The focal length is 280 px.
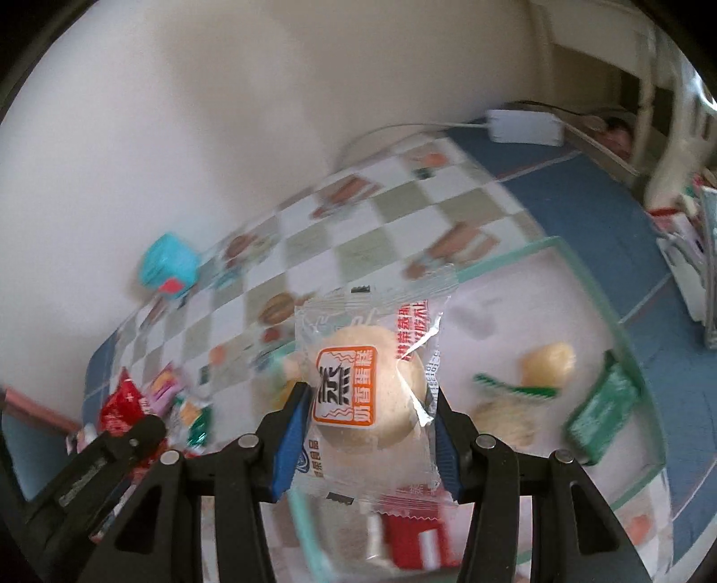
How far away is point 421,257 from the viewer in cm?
27.3

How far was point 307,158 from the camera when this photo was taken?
36.9 cm

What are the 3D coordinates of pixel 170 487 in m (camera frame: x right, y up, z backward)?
(-0.051, -0.046, -0.049)

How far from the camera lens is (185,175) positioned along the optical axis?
318mm

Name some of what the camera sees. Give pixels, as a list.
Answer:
- clear glass-walled tray [567,314]
- clear-wrapped pale round cake [371,385]
- green packet [599,412]
- cable [524,127]

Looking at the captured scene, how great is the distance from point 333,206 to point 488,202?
0.668 ft

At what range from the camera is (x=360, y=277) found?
0.942ft

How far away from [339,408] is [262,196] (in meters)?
0.409

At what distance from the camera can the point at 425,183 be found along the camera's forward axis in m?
0.322

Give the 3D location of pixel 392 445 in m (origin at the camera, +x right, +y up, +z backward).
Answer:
(0.010, -0.047, -0.091)

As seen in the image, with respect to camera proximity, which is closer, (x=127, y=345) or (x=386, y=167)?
(x=386, y=167)

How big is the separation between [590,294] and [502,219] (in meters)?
0.127

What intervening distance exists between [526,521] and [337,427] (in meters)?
0.179

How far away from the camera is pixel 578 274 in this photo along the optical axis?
0.616 feet

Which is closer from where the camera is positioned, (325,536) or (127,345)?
(325,536)

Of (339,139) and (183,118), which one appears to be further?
(339,139)

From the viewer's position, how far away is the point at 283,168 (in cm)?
37.1

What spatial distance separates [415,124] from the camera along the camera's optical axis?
36.1 cm
